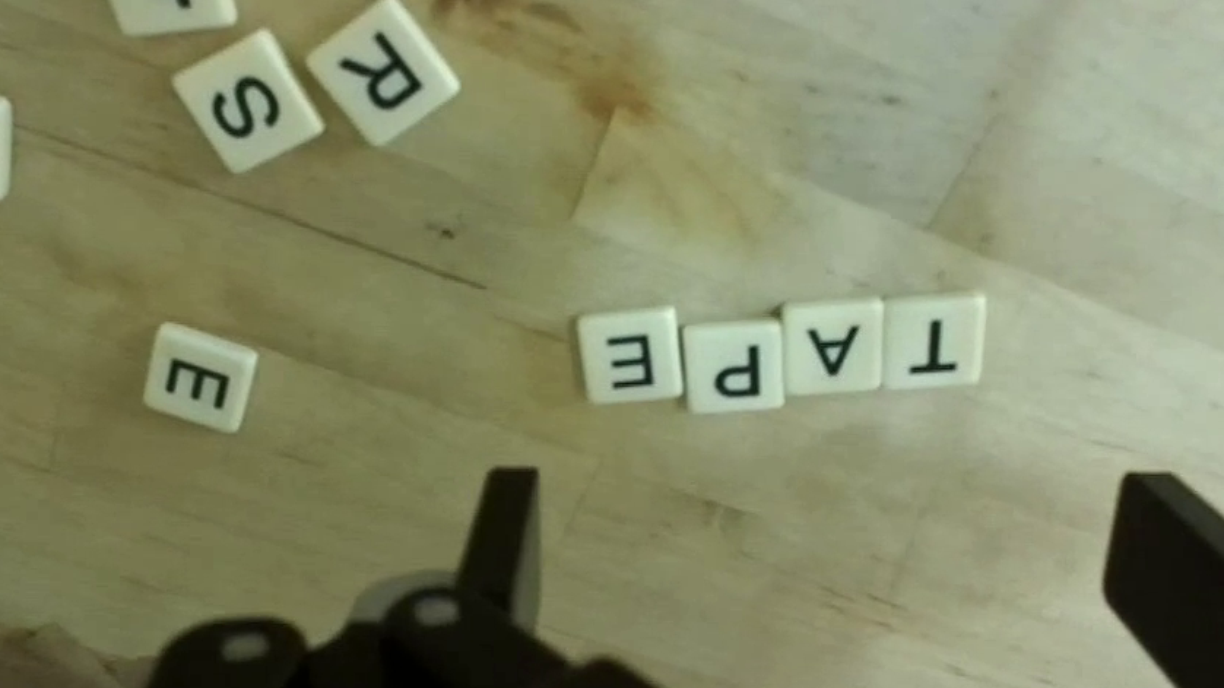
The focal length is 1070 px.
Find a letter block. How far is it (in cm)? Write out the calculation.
Location: (197, 384)
Opposite edges: (150, 362), (249, 394)
Span in pixels = √((249 - 150)² + (394 - 362)²) = 104 px
Real span ≈ 1.9 cm
Depth = focal length × real span / span in pixels = 1070 × 1.9 / 104 = 19.5 cm
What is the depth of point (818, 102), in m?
0.183
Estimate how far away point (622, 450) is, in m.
0.220
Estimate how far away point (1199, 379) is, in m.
0.210
